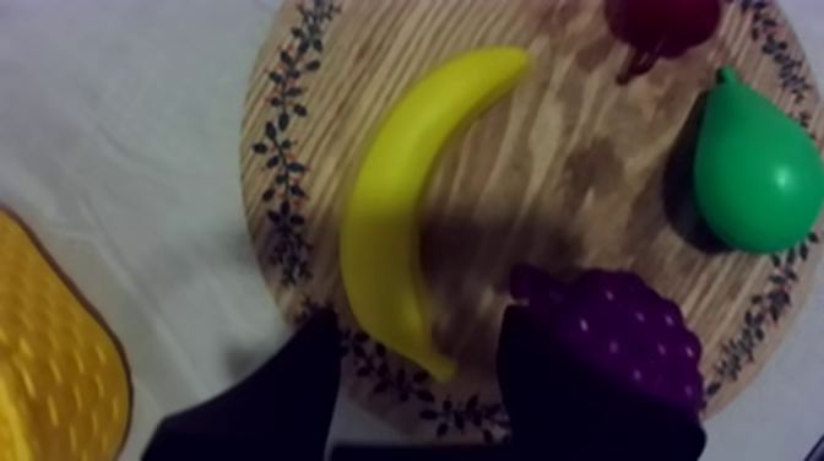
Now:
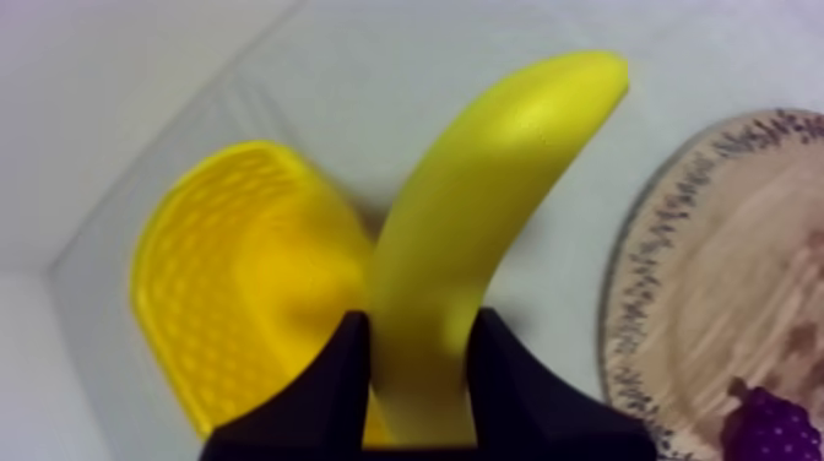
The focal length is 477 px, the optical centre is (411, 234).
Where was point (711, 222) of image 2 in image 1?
[359, 58]
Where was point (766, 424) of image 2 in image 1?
[570, 317]
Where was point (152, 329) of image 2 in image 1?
out of view
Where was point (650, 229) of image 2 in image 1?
[268, 106]
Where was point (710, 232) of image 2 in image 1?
[362, 72]
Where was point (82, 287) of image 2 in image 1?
out of view
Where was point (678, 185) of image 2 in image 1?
[289, 34]
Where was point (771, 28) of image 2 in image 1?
out of view
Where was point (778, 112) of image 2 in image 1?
out of view
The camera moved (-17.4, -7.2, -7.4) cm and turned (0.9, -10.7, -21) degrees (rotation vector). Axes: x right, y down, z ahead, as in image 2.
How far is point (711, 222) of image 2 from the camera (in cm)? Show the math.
In image 1: (359, 58)
Lens distortion: too large to triangulate
Depth: about 29.9 cm
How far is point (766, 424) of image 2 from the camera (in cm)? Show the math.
In image 1: (570, 317)
Lens distortion: too large to triangulate
Depth: about 25.0 cm
